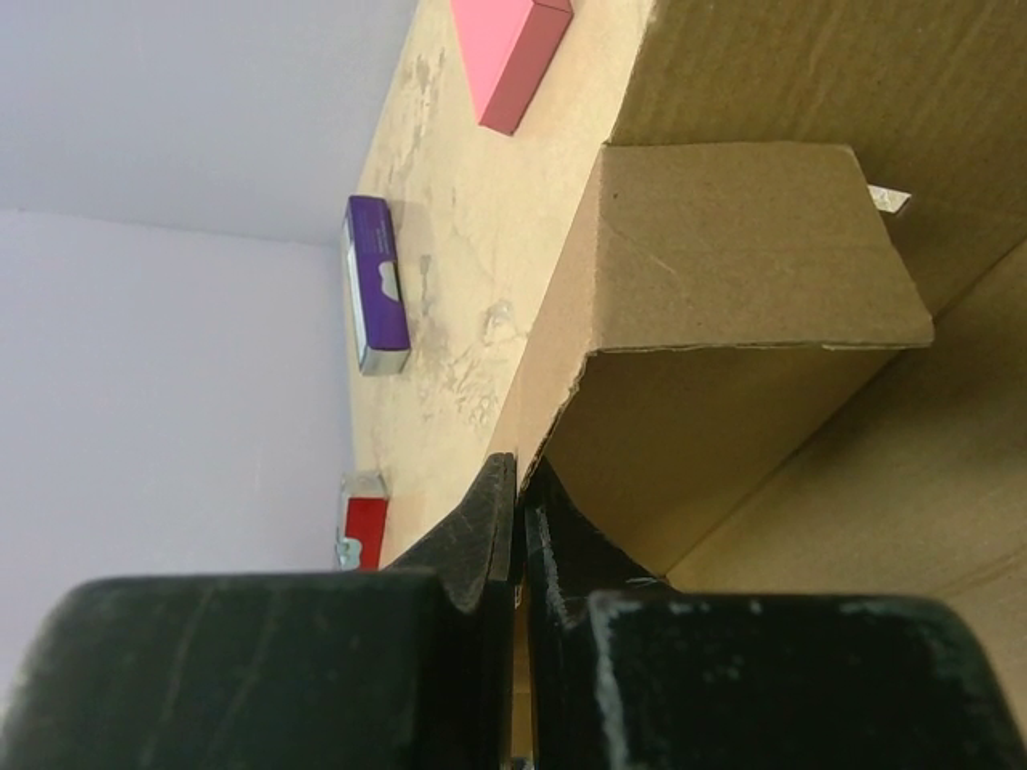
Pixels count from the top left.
the small purple packet physical width: 2in
distant one of the small purple packet, the paper box seen at (732, 289): The small purple packet
the paper box seen at (732, 289)–the small purple packet seen at (369, 241) distance: 23in
